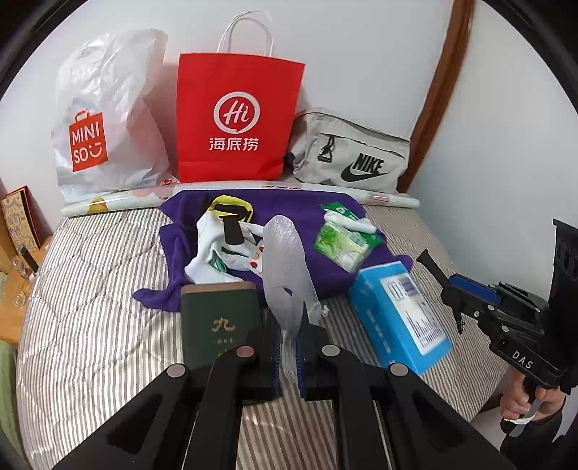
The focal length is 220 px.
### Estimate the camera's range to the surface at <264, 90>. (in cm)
About 32.3 centimeters.

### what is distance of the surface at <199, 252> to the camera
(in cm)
About 24.5 centimeters.

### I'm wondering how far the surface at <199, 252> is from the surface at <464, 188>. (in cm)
About 72.1 centimeters.

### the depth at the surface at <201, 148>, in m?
About 0.377 meters.

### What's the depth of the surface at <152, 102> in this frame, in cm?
About 29.2 centimeters.

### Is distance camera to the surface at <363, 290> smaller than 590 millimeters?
Yes.

